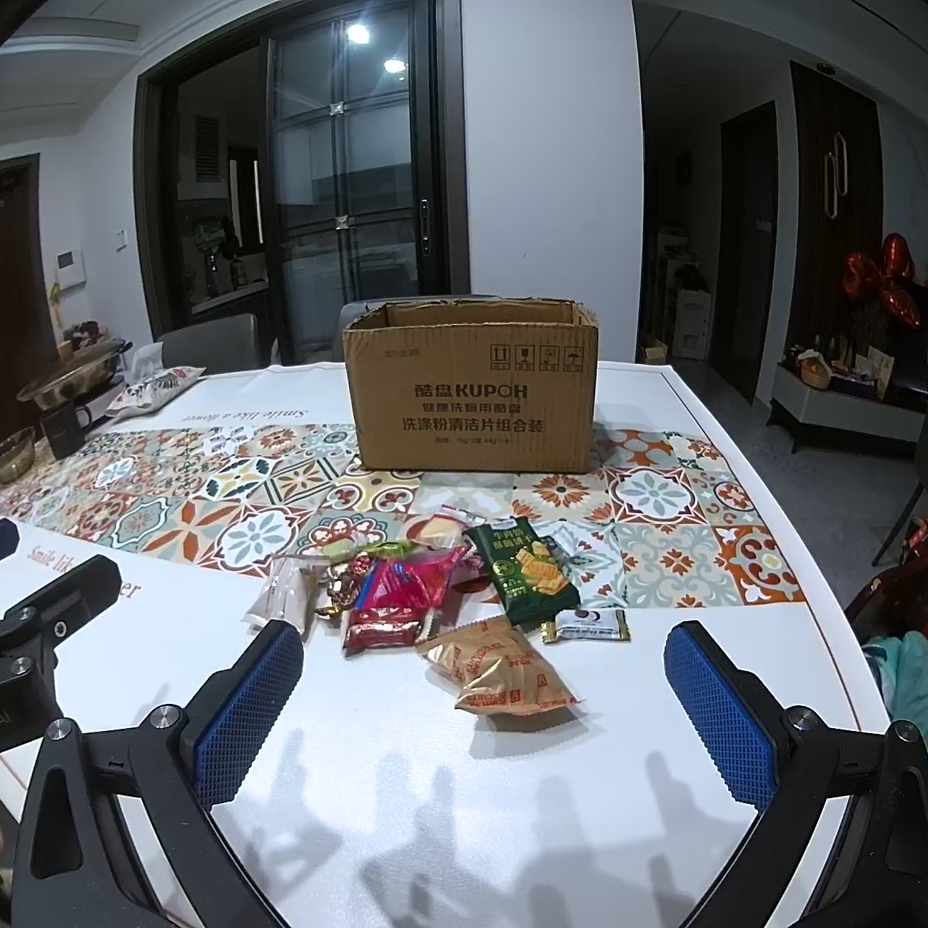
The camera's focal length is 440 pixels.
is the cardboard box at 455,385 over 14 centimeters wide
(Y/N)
Y
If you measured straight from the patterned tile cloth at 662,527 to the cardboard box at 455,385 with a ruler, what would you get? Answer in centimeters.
roughly 22 centimeters
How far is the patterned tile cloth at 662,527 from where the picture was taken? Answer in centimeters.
Around 36 centimeters.
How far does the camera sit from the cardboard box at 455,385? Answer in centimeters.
Roughly 39 centimeters.
